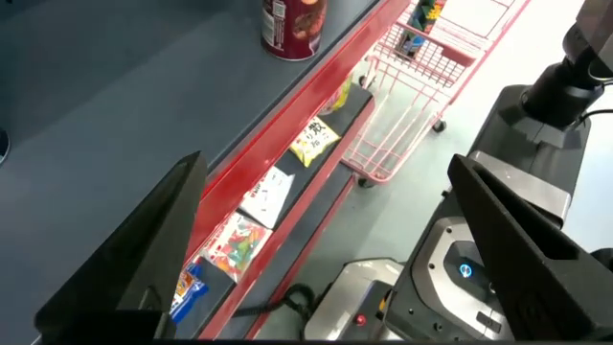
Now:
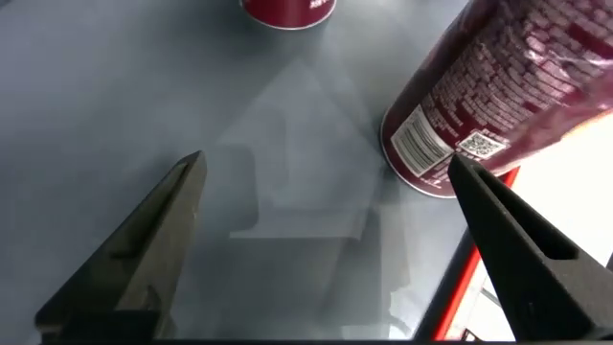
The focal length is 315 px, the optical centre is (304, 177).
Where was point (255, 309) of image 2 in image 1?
[200, 85]
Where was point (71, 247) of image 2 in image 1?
[116, 63]
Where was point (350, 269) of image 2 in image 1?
[247, 74]
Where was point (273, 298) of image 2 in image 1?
[209, 82]
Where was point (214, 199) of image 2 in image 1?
[185, 49]
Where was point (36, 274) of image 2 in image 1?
[100, 70]
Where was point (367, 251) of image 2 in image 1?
[256, 68]
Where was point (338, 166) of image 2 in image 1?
[247, 40]
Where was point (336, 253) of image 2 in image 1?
[241, 68]
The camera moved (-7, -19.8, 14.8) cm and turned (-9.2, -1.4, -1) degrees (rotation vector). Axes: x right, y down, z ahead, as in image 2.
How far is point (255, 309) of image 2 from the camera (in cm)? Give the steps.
In image 1: (200, 85)
Lens distortion: small
With the camera's turn undone = (200, 85) rotated by (9.2, 1.4, 1) degrees = (204, 26)
Parallax in y = 26 − 309 = -283 px
Pixels from centre = 26 − 177 = -151 px
Depth = (focal length × move down − pixels from centre × move ahead) / parallax = (315 × (-19.8) − (-151) × 14.8) / (-283) = (-6237 − (-2234.8)) / (-283) = -4002.2 / (-283) = 14.1 cm
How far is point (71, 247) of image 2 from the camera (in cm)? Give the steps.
In image 1: (116, 63)
Lens distortion: small
With the camera's turn undone = (116, 63) rotated by (9.2, 1.4, 1) degrees = (115, 0)
Parallax in y = 0 − 247 = -247 px
Pixels from centre = 0 − 177 = -177 px
Depth = (focal length × move down − pixels from centre × move ahead) / parallax = (315 × (-19.8) − (-177) × 14.8) / (-247) = (-6237 − (-2619.6)) / (-247) = -3617.4 / (-247) = 14.6 cm
